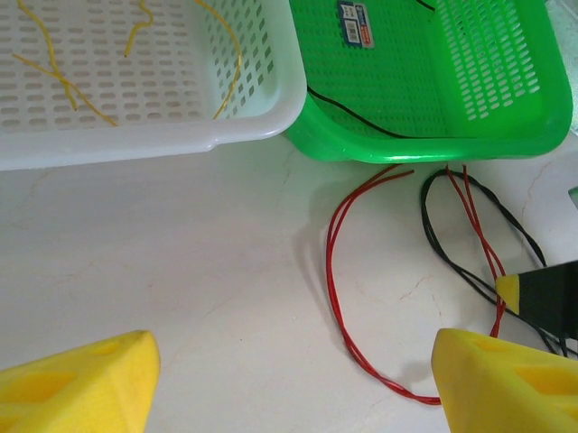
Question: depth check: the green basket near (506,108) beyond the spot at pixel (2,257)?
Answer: Yep.

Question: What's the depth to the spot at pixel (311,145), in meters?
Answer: 0.289 meters.

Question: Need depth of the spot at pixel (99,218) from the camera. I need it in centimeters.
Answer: 25.4 centimeters.

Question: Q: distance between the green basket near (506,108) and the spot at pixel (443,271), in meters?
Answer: 0.168 meters.

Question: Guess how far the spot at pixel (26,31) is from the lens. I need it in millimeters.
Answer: 262 millimeters.

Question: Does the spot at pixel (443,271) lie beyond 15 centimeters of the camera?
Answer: Yep.

